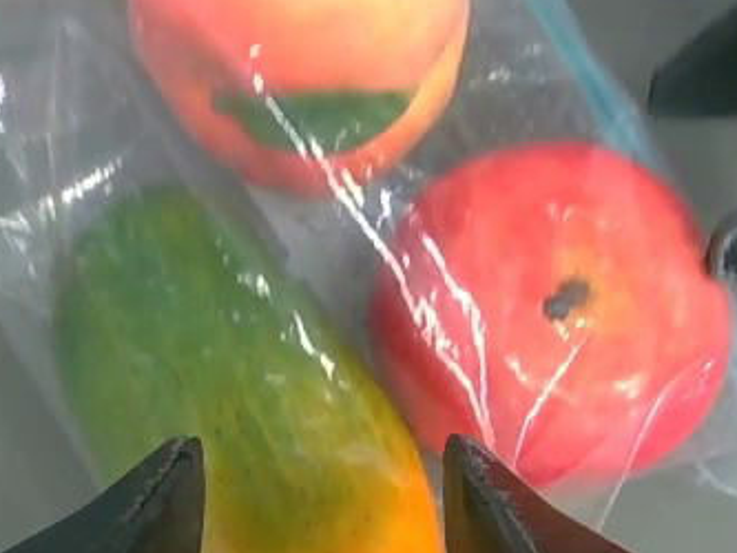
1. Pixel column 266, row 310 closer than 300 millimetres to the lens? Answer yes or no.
yes
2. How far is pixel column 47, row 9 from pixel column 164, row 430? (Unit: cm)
about 12.3 centimetres
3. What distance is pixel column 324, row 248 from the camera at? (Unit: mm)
about 174 millimetres
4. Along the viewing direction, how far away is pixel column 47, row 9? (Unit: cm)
about 22.0 centimetres
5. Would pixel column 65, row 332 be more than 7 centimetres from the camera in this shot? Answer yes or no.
yes
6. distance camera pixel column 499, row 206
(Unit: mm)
about 173 millimetres
